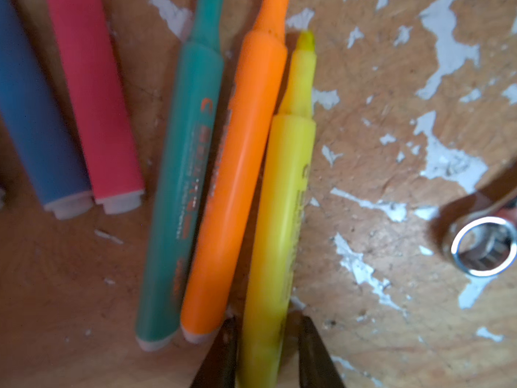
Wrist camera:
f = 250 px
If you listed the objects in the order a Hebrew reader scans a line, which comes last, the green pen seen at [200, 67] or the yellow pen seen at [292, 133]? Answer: The green pen
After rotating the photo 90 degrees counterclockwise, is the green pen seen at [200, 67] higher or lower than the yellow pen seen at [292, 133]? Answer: Lower
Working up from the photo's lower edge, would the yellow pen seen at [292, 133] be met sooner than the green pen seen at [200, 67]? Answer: Yes
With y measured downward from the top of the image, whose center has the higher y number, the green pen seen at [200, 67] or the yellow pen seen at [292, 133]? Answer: The yellow pen
